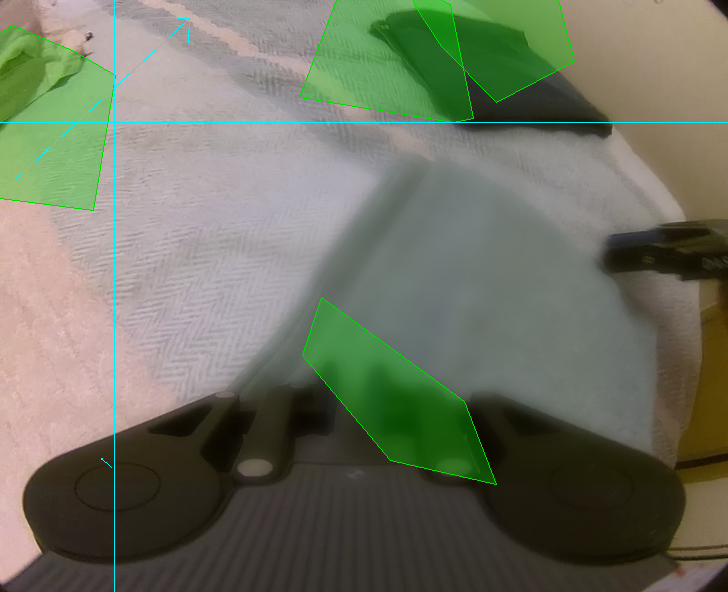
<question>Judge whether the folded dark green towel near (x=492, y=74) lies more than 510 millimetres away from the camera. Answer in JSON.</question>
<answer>{"result": false}</answer>
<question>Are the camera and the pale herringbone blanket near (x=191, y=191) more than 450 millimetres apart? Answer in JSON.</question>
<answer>{"result": false}</answer>
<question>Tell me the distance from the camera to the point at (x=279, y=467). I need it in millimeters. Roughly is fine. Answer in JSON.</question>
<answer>{"result_mm": 64}</answer>
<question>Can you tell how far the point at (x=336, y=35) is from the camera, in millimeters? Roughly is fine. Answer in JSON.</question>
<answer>{"result_mm": 292}</answer>
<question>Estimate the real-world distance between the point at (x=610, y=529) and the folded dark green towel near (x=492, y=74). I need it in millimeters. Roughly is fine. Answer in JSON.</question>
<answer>{"result_mm": 420}</answer>
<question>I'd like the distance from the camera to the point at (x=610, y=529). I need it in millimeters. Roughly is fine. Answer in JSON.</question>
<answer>{"result_mm": 38}</answer>
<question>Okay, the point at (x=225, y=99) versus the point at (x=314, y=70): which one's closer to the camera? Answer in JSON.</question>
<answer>{"result": "point at (x=225, y=99)"}</answer>
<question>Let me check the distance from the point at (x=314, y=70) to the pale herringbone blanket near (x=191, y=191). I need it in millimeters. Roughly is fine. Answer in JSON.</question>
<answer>{"result_mm": 169}</answer>
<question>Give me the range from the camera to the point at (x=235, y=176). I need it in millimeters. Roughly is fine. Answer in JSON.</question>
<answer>{"result_mm": 204}</answer>
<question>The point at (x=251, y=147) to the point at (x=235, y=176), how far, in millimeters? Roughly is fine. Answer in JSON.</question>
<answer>{"result_mm": 29}</answer>
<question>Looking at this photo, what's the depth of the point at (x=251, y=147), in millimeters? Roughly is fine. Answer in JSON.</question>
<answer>{"result_mm": 214}</answer>
